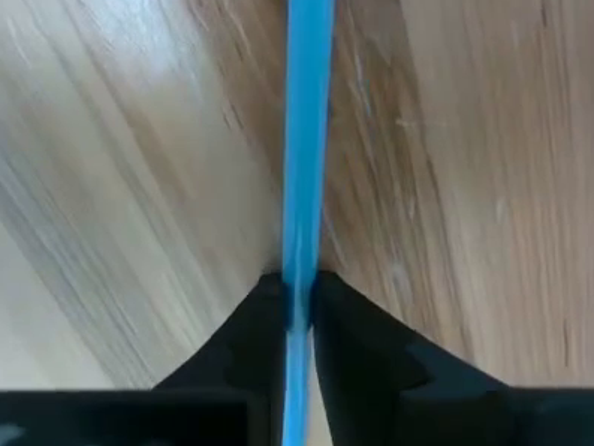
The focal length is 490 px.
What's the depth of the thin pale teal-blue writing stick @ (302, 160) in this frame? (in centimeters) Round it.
8 cm
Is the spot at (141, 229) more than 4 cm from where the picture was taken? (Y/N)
Y
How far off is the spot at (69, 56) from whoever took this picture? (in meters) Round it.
0.07 m
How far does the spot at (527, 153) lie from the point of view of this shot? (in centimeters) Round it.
8 cm
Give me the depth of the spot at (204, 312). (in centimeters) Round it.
9 cm
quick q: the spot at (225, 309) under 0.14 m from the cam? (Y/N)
Y
